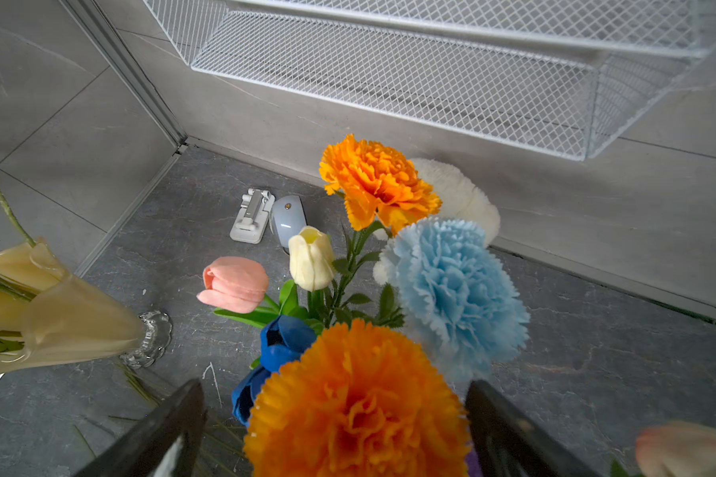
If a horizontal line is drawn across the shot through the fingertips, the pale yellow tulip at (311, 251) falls above it.
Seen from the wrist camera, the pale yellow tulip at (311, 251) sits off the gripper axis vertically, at 0.007 meters up.
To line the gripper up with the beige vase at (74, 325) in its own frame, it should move 0.312 meters left and 0.135 meters down.
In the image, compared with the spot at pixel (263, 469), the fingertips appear higher.
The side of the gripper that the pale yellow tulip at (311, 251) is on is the left.
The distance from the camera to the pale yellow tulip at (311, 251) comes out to 0.167 meters.
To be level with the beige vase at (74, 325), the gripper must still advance 0.171 meters.
